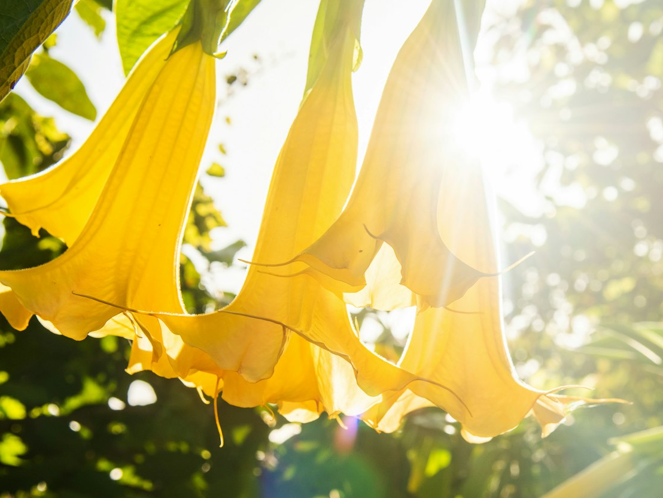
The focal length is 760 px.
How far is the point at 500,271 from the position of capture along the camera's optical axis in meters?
0.38

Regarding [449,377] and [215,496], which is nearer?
[449,377]

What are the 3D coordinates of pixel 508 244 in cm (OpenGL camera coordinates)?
(32, 1, -134)

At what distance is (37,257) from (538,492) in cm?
70

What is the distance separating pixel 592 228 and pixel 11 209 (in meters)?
2.13

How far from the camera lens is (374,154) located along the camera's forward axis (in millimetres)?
381

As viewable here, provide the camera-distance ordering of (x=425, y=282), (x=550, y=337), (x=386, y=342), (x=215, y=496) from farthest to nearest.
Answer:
(x=550, y=337) > (x=386, y=342) > (x=215, y=496) > (x=425, y=282)

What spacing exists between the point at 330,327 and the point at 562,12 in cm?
281

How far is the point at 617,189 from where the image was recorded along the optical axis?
114 inches

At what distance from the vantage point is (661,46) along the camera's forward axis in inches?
115

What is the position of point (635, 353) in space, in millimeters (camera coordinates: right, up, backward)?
(438, -150, -1052)

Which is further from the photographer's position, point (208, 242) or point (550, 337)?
point (550, 337)

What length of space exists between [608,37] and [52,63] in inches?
99.7

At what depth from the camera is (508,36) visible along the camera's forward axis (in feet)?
9.74

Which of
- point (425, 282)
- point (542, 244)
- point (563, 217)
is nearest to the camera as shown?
point (425, 282)

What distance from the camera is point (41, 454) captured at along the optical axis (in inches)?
33.8

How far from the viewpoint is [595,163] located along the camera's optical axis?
289 cm

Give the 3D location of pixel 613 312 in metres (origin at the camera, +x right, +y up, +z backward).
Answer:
(1.25, -0.28, -3.24)

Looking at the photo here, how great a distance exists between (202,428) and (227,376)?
0.54 m

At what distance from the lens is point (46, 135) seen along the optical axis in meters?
1.07

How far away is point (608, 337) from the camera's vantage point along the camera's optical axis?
1085mm

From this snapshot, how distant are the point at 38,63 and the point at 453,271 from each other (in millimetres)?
772

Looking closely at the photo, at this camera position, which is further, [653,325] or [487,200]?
[653,325]
